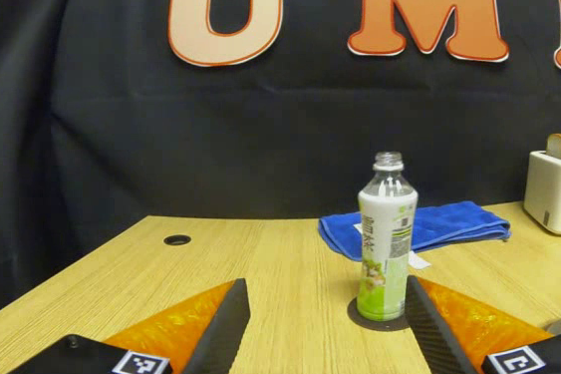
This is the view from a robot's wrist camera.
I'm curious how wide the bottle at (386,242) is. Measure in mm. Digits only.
55

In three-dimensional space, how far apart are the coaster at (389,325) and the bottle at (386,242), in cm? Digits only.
14

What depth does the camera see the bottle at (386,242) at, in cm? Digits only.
32

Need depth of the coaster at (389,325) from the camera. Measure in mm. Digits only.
330

